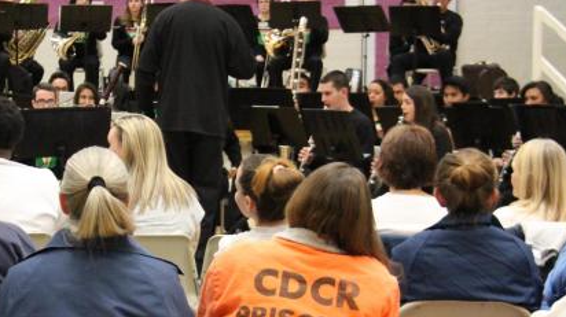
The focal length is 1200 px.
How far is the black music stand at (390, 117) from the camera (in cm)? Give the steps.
Endpoints: (375, 113), (402, 113)
Physical size ≈ 18.3 cm
Apparent size = 402 - 375 = 27 px
Depth = focal length * physical size / apparent size = 1200 * 18.3 / 27 = 813.3 cm
